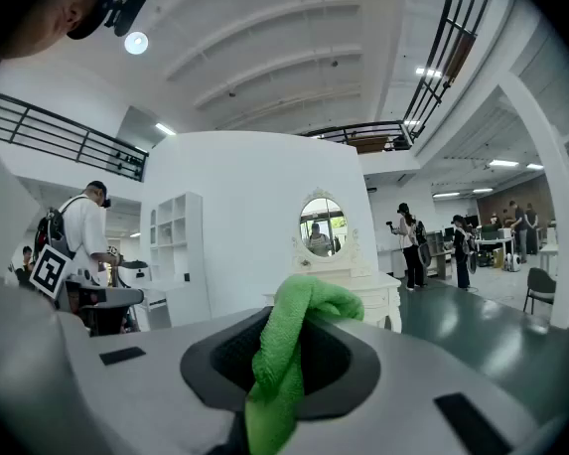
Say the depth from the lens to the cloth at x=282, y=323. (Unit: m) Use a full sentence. The cloth at x=282, y=323 appears at a camera distance of 0.08 m.
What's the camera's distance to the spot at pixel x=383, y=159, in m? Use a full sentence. The photo places the spot at pixel x=383, y=159 at a depth of 2.85 m.
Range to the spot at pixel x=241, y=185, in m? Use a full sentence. The photo places the spot at pixel x=241, y=185 at a depth of 1.72 m.
